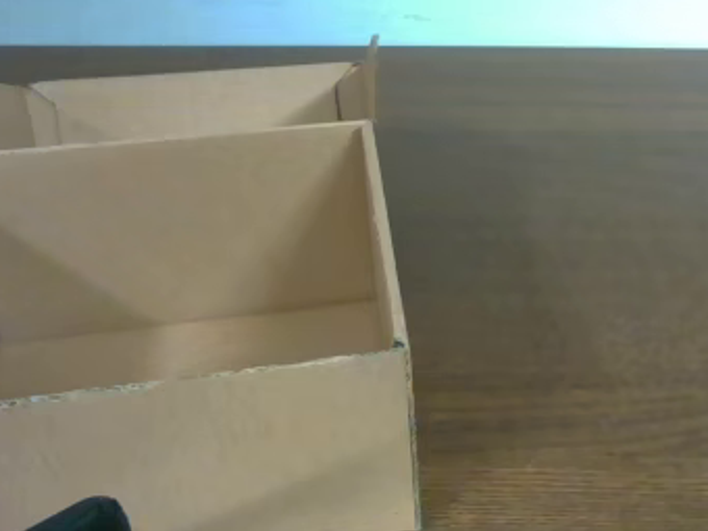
Can you tell if the point at x=652, y=100 is more than 1000 millimeters away from the camera?
Answer: no
How far back from the lens is the container near x=111, y=463?
Answer: Along the camera's viewing axis, the container near x=111, y=463 is 206 millimeters out.
Tell me whether the point at x=115, y=390 is closer to the camera than the point at x=598, y=192.
Answer: yes
From this vantage point, how far off is the point at x=648, y=484?
Answer: The distance between the camera and the point at x=648, y=484 comes out to 250 millimeters.
What's the 3D distance the container near x=111, y=463 to the point at x=686, y=400?
Answer: The estimated distance from the point at x=686, y=400 to the container near x=111, y=463 is 227 millimeters.
Find out if the point at x=686, y=400 is farther than 200 millimeters from the camera
Answer: yes
How far off is the point at x=288, y=163 from whoever took this picture?
Answer: From the viewpoint of this photo, the point at x=288, y=163 is 299 millimeters away.
How far back from the lens is the point at x=319, y=32?
Answer: The point at x=319, y=32 sits 615 millimeters from the camera.
